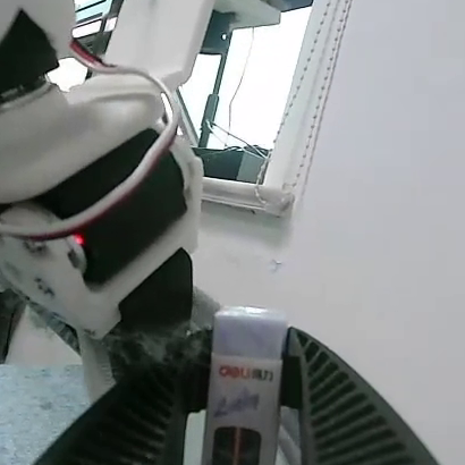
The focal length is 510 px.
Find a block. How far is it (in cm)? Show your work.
Pixel: (241, 421)
Opposite edges: (206, 407), (279, 414)
Apparent span = sqrt((279 - 206)**2 + (414 - 407)**2) = 73 px
Real span ~ 1.7 cm
Depth = focal length * real span / apparent span = 510 * 1.7 / 73 = 11.9 cm
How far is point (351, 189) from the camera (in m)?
0.619
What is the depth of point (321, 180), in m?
0.655
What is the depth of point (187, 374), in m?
0.113
